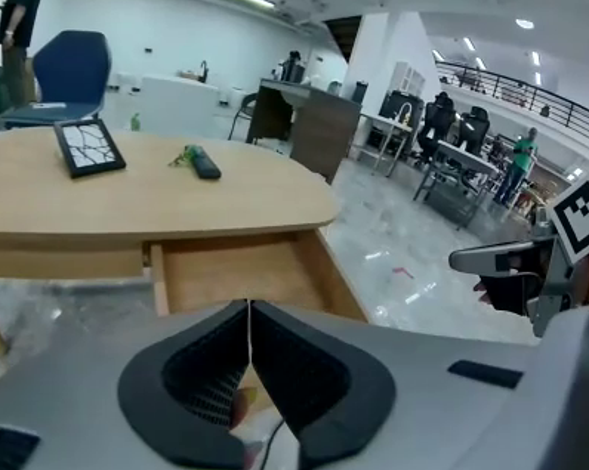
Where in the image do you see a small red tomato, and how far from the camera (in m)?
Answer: No small red tomato visible
Can you see a remote? Write 1 for yes and 0 for no.
Answer: 1
is the spot at (102, 238) closer than 0.4 meters to the camera
Write 1 for yes and 0 for no.
Answer: 1
How far does the camera sit from the spot at (65, 22)? (in m)
Answer: 1.63
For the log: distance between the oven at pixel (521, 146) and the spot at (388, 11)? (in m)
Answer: Oven not visible
